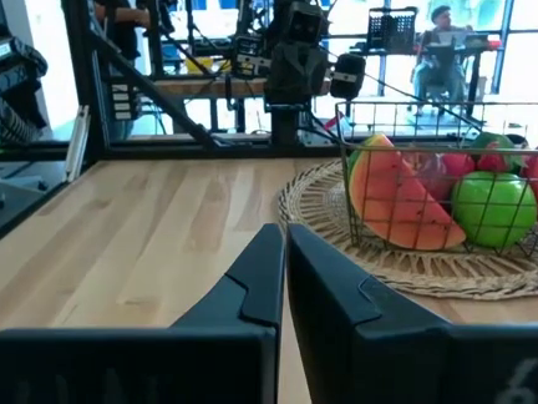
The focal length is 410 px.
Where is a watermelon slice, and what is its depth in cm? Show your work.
Location: (397, 210)
Opposite edges: (371, 230), (423, 187)
Size in the image = √((423 - 371)² + (230 - 187)²) = 67 px
Actual size ≈ 6.6 cm
Depth = focal length · actual size / size in the image = 410 · 6.6 / 67 = 40.4 cm
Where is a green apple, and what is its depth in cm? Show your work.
Location: (495, 205)
Opposite edges: (495, 173), (495, 247)
Size in the image = 247 - 173 = 74 px
Actual size ≈ 7.3 cm
Depth = focal length · actual size / size in the image = 410 · 7.3 / 74 = 40.4 cm
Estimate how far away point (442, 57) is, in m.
3.175
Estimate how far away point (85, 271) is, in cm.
42.6
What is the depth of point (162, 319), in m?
0.353
